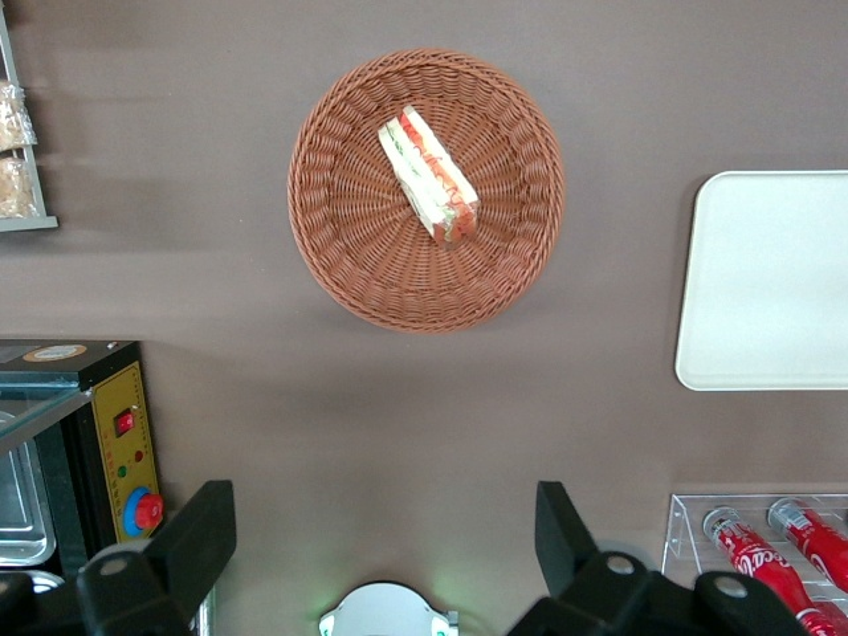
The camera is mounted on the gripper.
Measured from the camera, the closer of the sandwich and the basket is the sandwich.
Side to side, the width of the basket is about 28.9 centimetres.
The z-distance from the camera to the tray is 60.8 centimetres.
